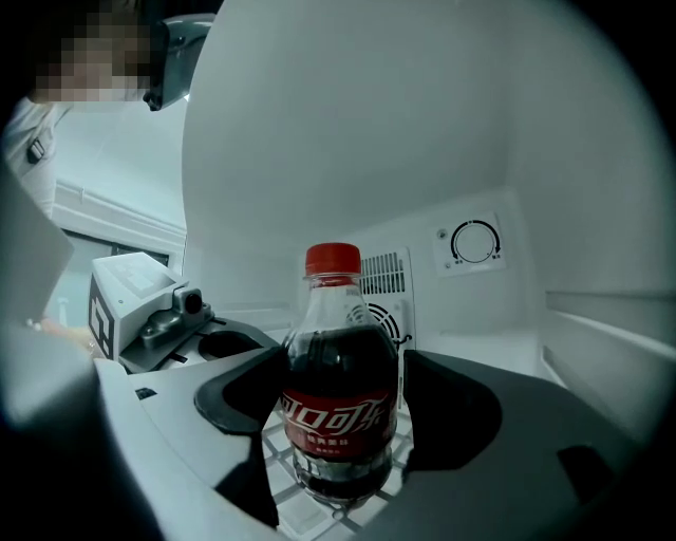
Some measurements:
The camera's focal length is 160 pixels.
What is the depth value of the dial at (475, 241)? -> The depth is 11.9cm.
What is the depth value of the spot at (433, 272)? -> The depth is 14.6cm.
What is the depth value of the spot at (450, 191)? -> The depth is 12.4cm.
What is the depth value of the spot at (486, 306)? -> The depth is 10.7cm.
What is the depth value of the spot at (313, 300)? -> The depth is 9.9cm.
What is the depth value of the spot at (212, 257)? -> The depth is 20.7cm.
